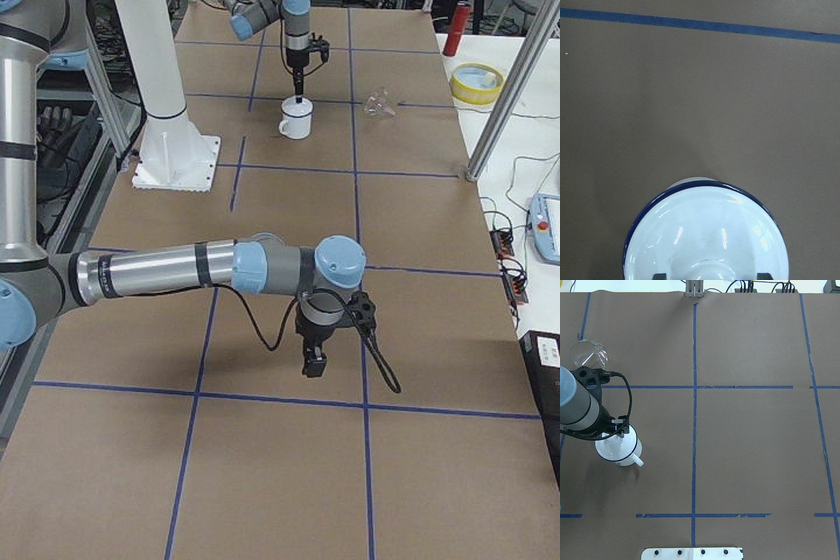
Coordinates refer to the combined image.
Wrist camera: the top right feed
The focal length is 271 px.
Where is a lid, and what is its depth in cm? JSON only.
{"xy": [707, 233], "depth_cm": 16.7}
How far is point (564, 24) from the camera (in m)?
0.283
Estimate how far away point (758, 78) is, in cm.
28.9
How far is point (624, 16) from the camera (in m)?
0.286
